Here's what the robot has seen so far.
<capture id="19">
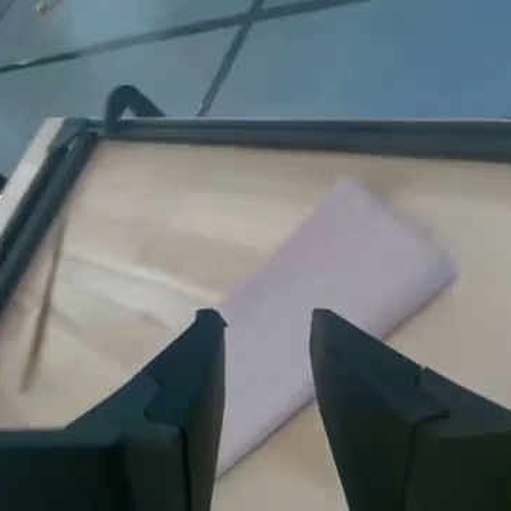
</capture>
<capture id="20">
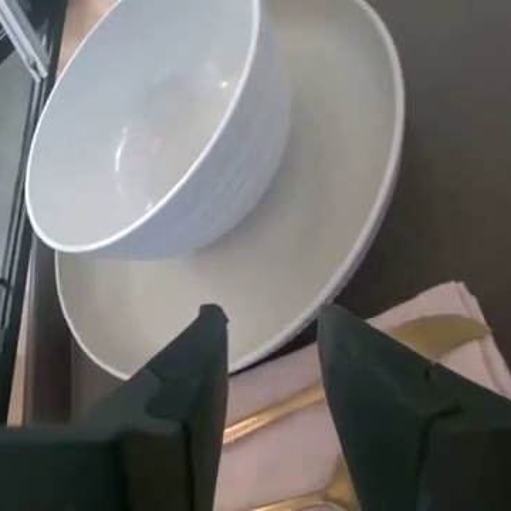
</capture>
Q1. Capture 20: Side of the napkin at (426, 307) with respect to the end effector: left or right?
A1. right

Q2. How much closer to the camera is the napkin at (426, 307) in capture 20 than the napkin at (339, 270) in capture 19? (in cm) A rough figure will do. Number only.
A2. 18

